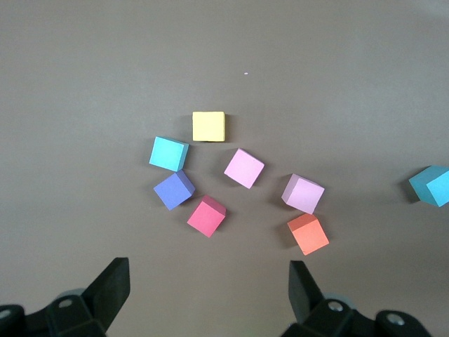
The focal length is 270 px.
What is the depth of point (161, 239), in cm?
65.3
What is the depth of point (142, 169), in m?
0.631
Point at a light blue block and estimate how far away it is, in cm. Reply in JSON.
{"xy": [169, 152], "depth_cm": 56.5}
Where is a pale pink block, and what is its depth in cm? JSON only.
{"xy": [303, 193], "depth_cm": 56.8}
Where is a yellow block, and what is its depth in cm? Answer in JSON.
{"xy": [209, 123], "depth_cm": 55.4}
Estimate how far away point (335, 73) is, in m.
0.591
